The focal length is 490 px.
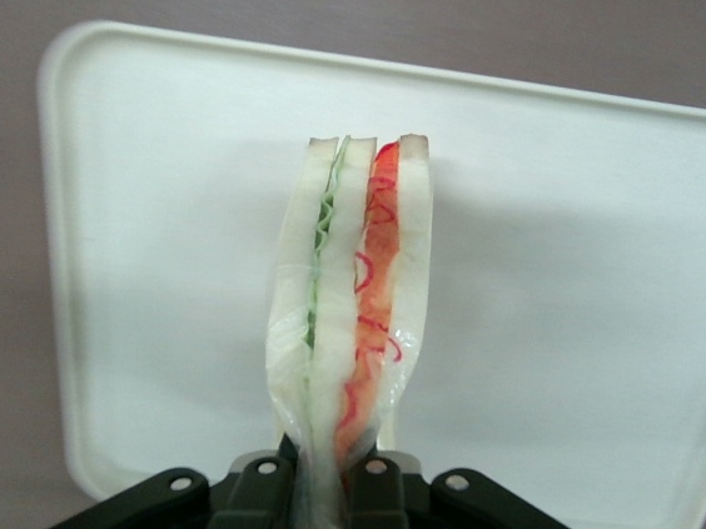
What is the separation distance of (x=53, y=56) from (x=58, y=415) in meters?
0.198

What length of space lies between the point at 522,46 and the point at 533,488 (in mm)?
251

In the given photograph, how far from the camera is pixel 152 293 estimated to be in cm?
26.4

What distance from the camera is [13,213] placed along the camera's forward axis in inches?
10.06

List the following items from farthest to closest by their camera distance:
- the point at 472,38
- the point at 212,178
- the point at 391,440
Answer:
1. the point at 212,178
2. the point at 472,38
3. the point at 391,440

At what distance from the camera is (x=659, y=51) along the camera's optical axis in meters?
0.219

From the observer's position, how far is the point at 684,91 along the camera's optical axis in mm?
224

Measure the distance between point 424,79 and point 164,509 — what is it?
0.657 ft

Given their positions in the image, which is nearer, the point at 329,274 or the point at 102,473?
the point at 329,274

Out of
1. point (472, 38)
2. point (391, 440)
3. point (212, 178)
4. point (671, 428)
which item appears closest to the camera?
point (391, 440)

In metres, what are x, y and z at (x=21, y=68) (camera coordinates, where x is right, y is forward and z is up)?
(-0.155, 0.235, 0.092)

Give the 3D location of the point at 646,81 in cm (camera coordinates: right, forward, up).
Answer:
(13.8, 22.3, 8.6)

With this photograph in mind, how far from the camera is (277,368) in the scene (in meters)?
0.139

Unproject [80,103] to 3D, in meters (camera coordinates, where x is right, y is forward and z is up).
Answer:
(-0.129, 0.236, 0.077)

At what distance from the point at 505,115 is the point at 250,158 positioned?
4.90 inches

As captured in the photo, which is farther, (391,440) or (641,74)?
(641,74)

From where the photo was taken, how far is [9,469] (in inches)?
11.91

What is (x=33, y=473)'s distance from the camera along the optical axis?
11.92 inches

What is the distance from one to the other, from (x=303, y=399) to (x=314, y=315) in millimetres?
25

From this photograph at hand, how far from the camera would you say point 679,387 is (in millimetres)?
267

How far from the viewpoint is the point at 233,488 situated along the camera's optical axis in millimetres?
117

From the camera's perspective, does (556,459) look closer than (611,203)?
No

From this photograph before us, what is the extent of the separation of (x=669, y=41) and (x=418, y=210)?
16.3 centimetres
